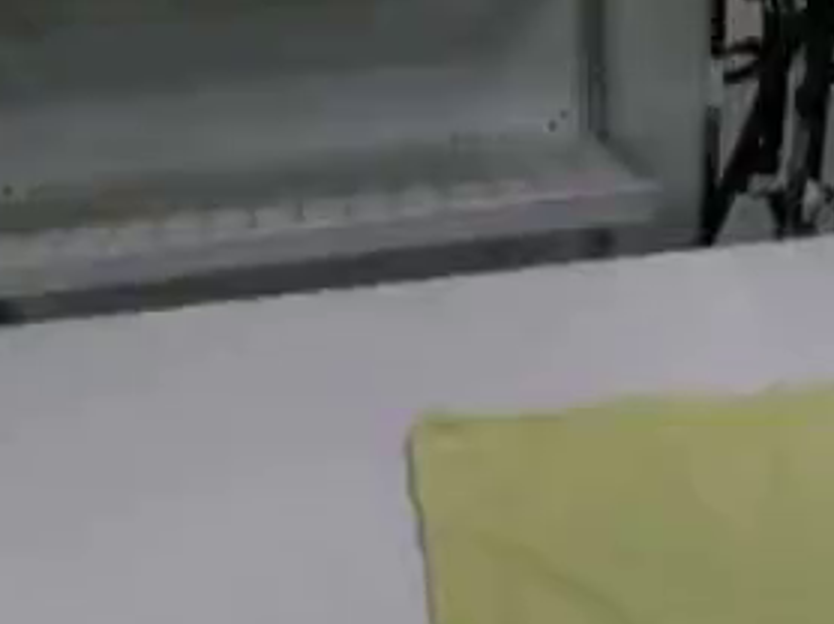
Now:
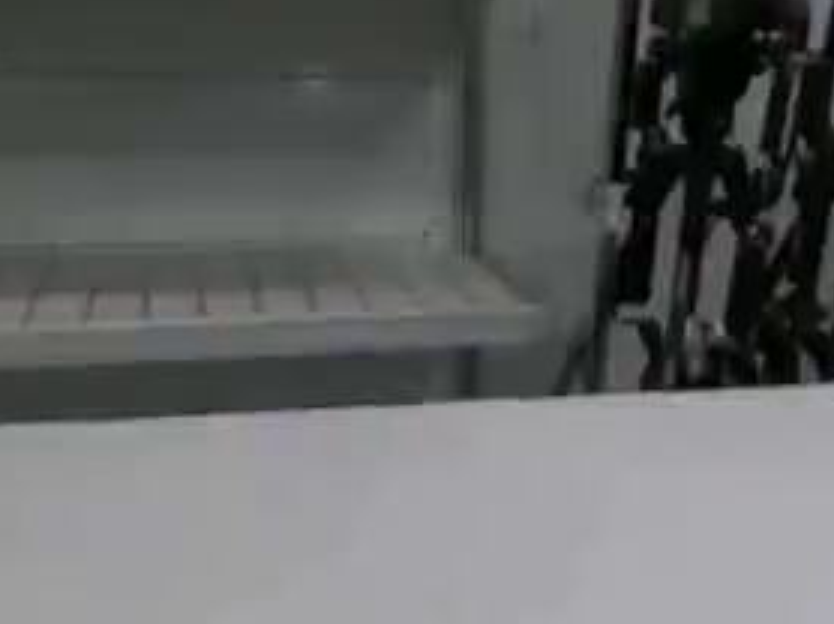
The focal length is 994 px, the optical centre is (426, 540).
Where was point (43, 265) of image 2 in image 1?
[215, 184]
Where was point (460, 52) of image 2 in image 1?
out of view
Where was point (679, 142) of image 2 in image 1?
[802, 6]
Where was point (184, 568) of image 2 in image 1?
[326, 394]
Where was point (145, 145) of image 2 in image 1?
[296, 65]
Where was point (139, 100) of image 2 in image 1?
[289, 24]
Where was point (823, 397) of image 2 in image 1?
out of view
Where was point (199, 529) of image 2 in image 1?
[338, 369]
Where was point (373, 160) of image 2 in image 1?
[504, 57]
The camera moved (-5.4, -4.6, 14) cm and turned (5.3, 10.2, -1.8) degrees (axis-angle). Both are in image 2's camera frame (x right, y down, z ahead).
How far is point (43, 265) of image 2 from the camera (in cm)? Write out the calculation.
Match in image 1: (215, 184)
Lens distortion: small
With the camera's turn undone = (215, 184) rotated by (-5.3, -10.2, 1.8) degrees = (40, 259)
Shift in y = 259 - 265 = -6 px, too small to triangulate
Depth ≈ 117.4 cm
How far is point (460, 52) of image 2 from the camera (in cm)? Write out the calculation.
Match in image 1: out of view, so can't triangulate
Depth ≈ 127.6 cm
